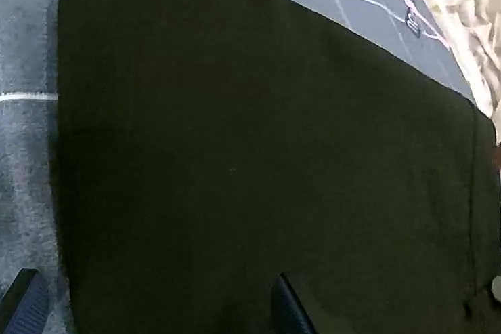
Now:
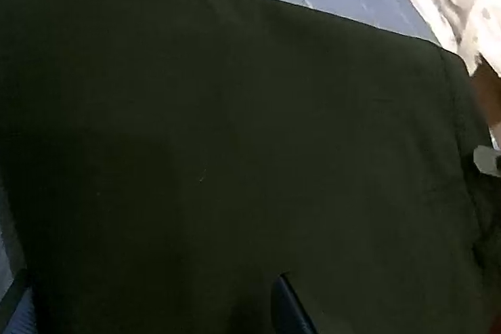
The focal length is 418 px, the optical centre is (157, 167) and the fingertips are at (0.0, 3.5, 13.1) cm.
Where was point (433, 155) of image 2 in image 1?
[445, 207]
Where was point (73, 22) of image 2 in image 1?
[148, 7]
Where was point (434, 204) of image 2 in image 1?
[436, 251]
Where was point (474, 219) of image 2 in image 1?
[470, 275]
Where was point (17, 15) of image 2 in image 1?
out of view
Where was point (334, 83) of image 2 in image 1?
[370, 110]
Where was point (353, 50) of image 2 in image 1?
[390, 86]
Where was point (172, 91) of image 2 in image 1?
[226, 83]
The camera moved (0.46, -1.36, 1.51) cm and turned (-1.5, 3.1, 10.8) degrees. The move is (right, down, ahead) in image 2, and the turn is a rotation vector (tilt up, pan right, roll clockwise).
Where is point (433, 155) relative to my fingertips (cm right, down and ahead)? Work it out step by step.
Same point in image 1: (445, 207)
Lens distortion: too large to triangulate
Depth ≈ 20.0 cm
Right of the camera ≈ 15.7 cm
Down from the camera ≈ -0.7 cm
From the fingertips = (right, down, depth) − fingertips = (15.7, -0.7, 20.0) − (0.0, 3.5, 13.1) = (15.7, -4.2, 6.9) cm
Between the fingers? no
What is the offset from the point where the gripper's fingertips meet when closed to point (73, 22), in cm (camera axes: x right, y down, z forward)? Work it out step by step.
Same point in image 1: (148, 7)
Lens distortion: small
With the camera's turn undone = (148, 7) rotated by (1.5, -3.1, -10.8) degrees = (94, 0)
Parallax in y = 0 − 22 = -22 px
Pixels from centre = 0 − 167 = -167 px
Depth = (focal length × move down − pixels from centre × move ahead) ÷ parallax = (418 × (-1.36) − (-167) × 1.51) ÷ (-22) = (-568.48 − (-252.17)) ÷ (-22) = -316.31 ÷ (-22) = 14.4 cm
Right of the camera ≈ -3.1 cm
Down from the camera ≈ -5.3 cm
From the fingertips = (right, down, depth) − fingertips = (-3.1, -5.3, 14.4) − (0.0, 3.5, 13.1) = (-3.1, -8.8, 1.3) cm
Between the fingers? no
